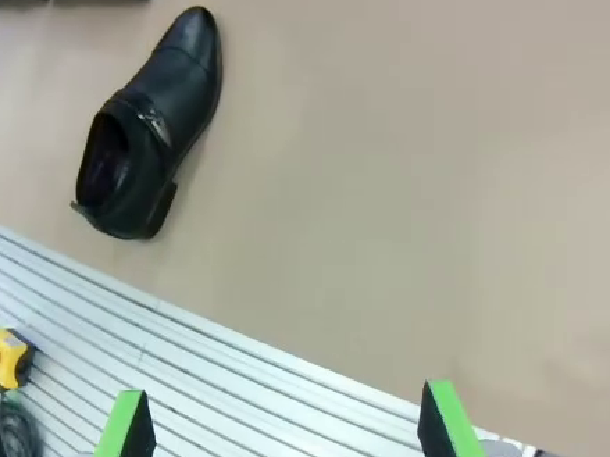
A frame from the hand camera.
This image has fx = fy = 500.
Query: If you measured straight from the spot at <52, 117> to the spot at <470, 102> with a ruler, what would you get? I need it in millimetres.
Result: 536 mm
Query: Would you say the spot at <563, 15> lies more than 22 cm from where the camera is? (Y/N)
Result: Y
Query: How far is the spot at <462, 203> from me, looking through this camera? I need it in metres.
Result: 0.444 m
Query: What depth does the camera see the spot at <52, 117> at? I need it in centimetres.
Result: 63.0 cm
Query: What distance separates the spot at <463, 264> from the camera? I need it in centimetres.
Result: 43.6 cm
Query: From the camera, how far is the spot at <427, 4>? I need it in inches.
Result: 18.8 in
